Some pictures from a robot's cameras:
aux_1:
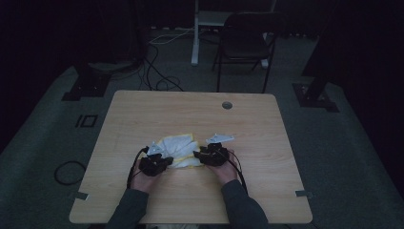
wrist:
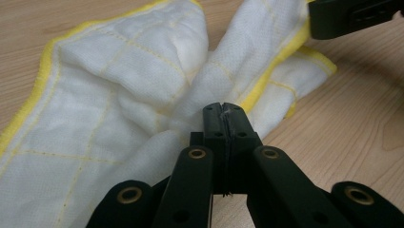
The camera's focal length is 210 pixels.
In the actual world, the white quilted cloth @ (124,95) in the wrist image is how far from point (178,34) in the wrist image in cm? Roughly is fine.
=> 5 cm
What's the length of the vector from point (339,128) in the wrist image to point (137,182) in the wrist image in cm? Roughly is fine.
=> 16 cm
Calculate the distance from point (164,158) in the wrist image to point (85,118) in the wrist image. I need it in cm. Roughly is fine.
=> 7 cm
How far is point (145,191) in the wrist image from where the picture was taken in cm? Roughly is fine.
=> 6 cm
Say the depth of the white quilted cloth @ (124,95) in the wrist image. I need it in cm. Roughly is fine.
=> 11 cm
